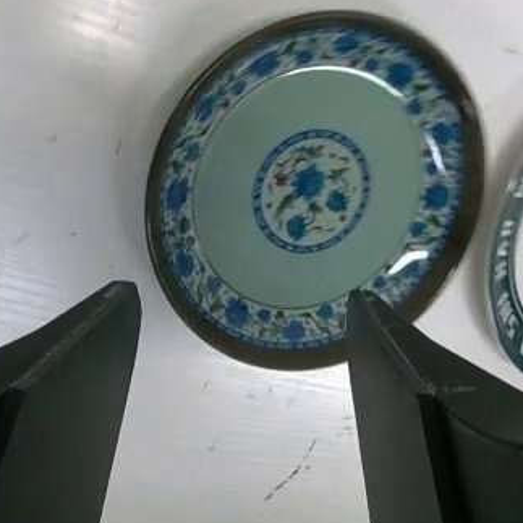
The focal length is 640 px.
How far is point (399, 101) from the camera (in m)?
0.26
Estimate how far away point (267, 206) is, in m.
0.26
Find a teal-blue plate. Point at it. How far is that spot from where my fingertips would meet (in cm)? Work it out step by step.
Where the fingertips would meet: at (237, 300), depth ≈ 14.9 cm
Teal-blue plate: at (316, 174), depth ≈ 26.3 cm
Ahead = object depth - fingertip depth = 26.3 - 14.9 = 11.4 cm
Right of the fingertips ≈ 2.8 cm
Down from the fingertips ≈ -3.9 cm
Total distance = sqrt(ahead^2 + right^2 + down^2) = sqrt(11.4^2 + 2.8^2 + (-3.9)^2) = 12.4 cm
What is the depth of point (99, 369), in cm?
11.9
